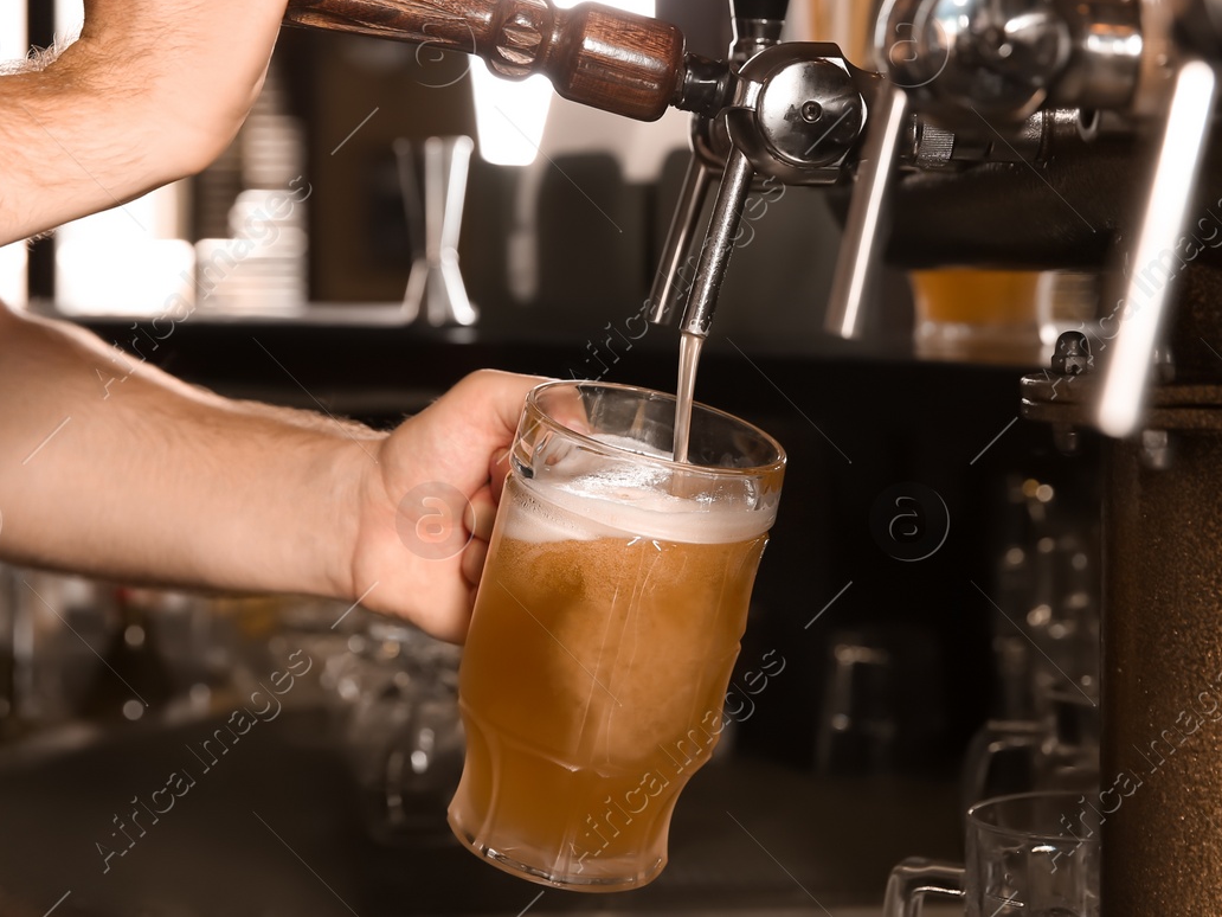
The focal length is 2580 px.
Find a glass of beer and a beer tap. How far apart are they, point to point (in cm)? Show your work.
Glass of beer: pixel (605, 629), depth ≈ 84.4 cm
Beer tap: pixel (662, 74), depth ≈ 78.6 cm
Gap in the image plane ≈ 17.8 cm
Depth gap = 84.4 − 78.6 = 5.8 cm
Total distance = √(gap in the image plane² + depth gap²) = √(17.8² + 5.8²) = 18.7 cm
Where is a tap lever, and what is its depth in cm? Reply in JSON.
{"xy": [497, 26], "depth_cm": 79.5}
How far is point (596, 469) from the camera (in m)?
0.849
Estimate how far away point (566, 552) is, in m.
0.849
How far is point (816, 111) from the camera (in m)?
0.743
